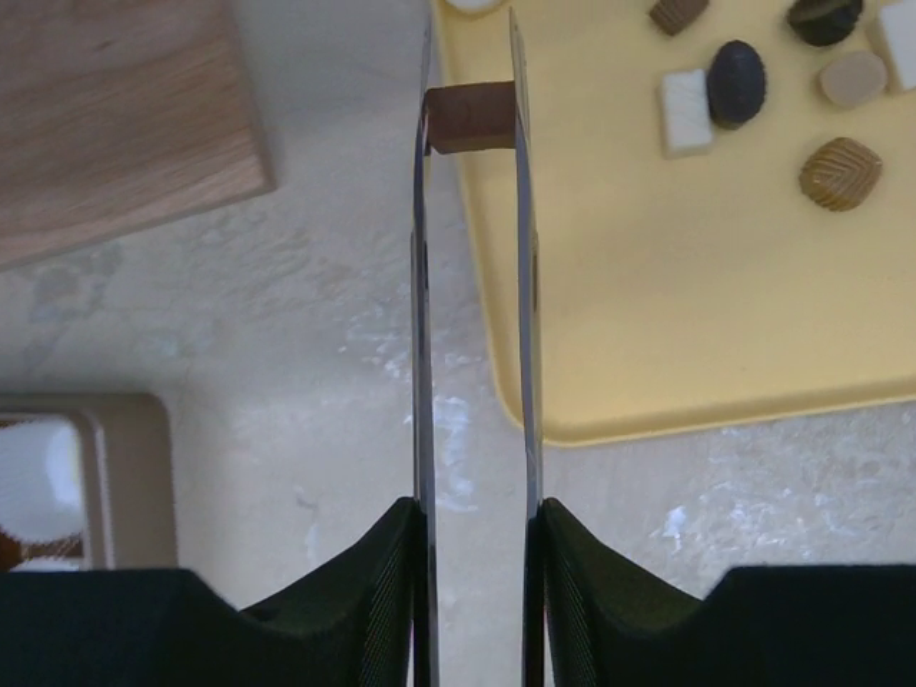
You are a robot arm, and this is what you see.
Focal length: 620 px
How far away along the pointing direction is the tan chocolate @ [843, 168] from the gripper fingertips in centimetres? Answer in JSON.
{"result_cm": 16.3}

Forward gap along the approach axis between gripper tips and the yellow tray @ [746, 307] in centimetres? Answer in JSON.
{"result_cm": 14.3}

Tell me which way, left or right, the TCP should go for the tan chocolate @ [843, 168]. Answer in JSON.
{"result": "right"}

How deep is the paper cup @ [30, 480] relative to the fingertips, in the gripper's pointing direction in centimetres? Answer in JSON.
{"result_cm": 11.5}

